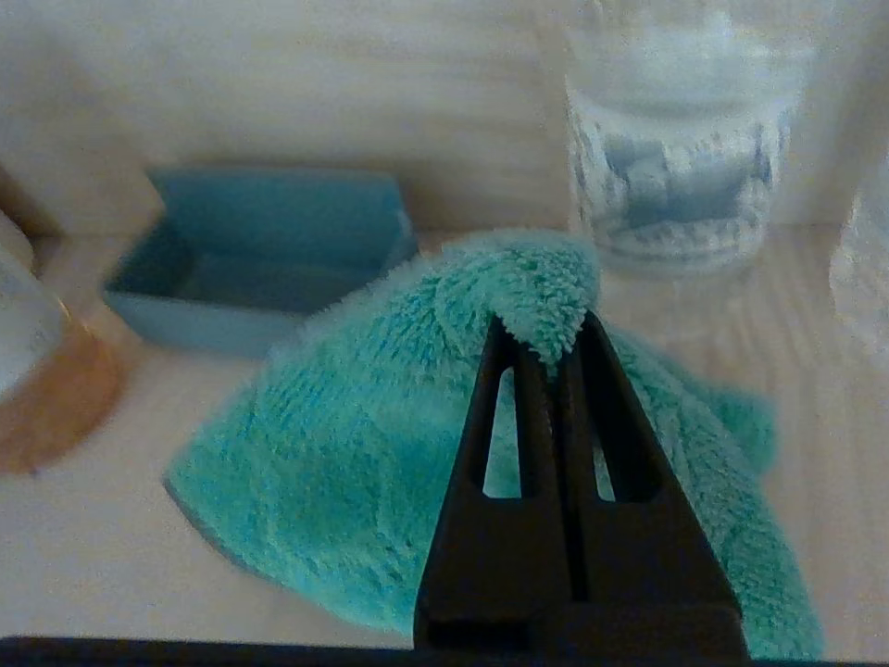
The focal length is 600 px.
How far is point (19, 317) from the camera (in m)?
0.20
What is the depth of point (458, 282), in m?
0.13
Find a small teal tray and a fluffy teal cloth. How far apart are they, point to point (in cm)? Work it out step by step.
Small teal tray: at (271, 239), depth ≈ 24.0 cm
Fluffy teal cloth: at (308, 475), depth ≈ 15.3 cm
Gap in the image plane ≈ 8.6 cm
Depth gap = 24.0 − 15.3 = 8.7 cm
Straight-line distance = √(gap in the image plane² + depth gap²) = √(8.6² + 8.7²) = 12.2 cm
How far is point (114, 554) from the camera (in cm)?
19.1
